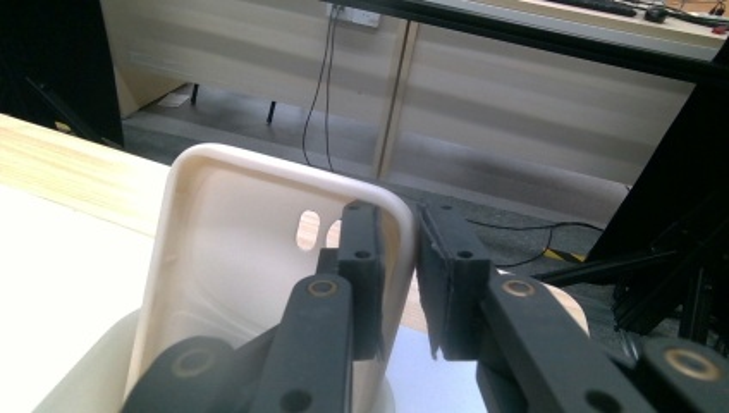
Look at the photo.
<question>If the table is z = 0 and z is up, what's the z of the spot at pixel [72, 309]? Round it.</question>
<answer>0 centimetres</answer>
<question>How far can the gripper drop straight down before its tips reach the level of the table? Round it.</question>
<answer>14 centimetres</answer>
